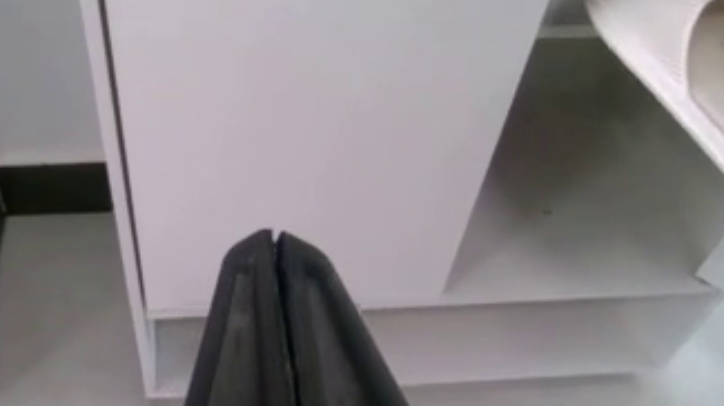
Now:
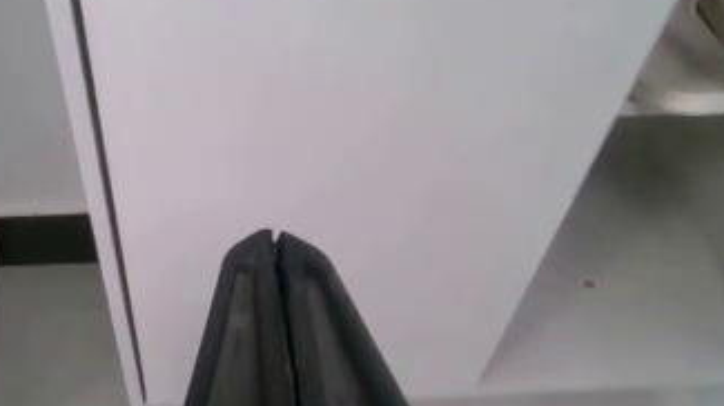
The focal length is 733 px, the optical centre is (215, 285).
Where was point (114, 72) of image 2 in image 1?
out of view
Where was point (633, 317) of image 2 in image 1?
[585, 238]
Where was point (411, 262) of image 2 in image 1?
[374, 164]
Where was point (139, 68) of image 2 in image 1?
out of view
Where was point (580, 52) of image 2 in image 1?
out of view
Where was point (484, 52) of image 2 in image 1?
out of view
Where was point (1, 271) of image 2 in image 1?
[10, 220]
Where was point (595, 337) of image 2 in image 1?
[550, 255]
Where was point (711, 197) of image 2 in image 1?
[656, 133]
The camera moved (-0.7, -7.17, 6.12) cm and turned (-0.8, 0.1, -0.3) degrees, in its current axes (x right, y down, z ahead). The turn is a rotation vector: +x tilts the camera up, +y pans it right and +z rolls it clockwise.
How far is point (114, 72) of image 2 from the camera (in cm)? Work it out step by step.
Match in image 1: out of view, so can't triangulate
Depth by eye ≈ 31.1 cm
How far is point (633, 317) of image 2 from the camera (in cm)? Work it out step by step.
Match in image 1: (585, 238)
Lens distortion: small
Without the rotation = (585, 238) rotated by (0.8, -0.1, 0.3) degrees = (584, 230)
Shift in y = 230 − 317 = -87 px
Pixels from centre = 230 − 285 = -55 px
Depth = (focal length × move down − pixels from centre × move ahead) / shift = (733 × (-7.17) − (-55) × 6.12) / (-87) = (-5255.61 − (-336.6)) / (-87) = -4919.01 / (-87) = 56.5 cm
